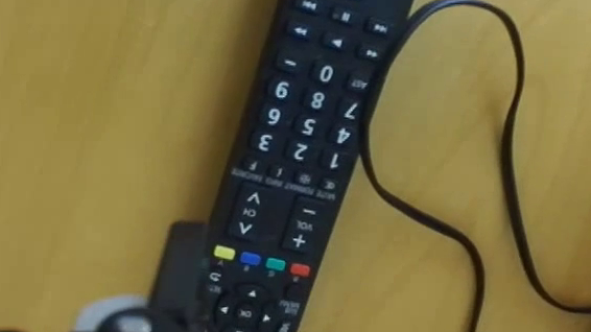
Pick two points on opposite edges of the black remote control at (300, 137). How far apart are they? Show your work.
Physical size ≈ 4.8 cm
Edge pixels: (243, 119), (356, 155)
Size in pixels = √((356 − 243)² + (155 − 119)²) = 119 px
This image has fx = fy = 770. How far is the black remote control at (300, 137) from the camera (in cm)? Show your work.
Distance = focal length × physical size / size in pixels = 770 × 4.8 / 119 = 31.1 cm
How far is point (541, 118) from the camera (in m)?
0.346
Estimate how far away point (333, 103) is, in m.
0.296
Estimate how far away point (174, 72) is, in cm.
30.5
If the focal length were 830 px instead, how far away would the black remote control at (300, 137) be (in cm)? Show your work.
Distance = focal length × physical size / size in pixels = 830 × 4.8 / 119 = 33.5 cm
